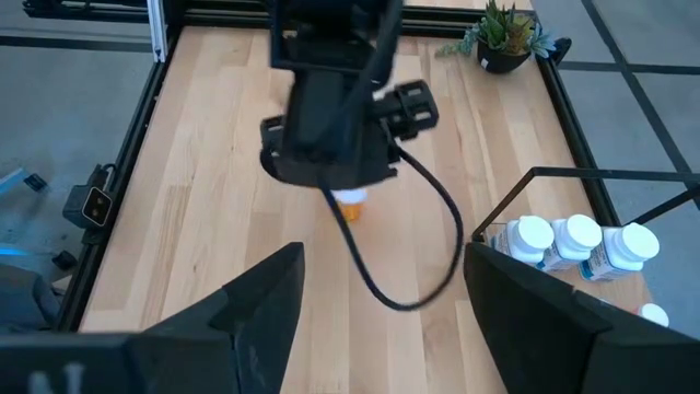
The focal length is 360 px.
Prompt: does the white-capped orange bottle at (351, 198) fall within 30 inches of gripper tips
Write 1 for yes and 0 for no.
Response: 1

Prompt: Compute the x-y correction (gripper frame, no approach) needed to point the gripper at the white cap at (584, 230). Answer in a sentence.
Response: The alignment correction needed for the white cap at (584, 230) in the gripper frame is 9.8 inches to the right and 4.7 inches down.

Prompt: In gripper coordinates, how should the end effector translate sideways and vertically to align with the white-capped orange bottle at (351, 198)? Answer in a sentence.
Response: It's 0.3 inches to the left and 4.4 inches down.

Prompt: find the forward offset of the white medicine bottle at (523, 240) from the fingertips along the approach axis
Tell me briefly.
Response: Close to 9.7 inches.

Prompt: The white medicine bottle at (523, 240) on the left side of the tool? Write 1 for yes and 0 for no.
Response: 0

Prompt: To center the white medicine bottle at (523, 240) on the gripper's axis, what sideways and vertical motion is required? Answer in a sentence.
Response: To line the gripper up with the white medicine bottle at (523, 240) in its own frame, it should move 7.0 inches to the right and 4.9 inches down.

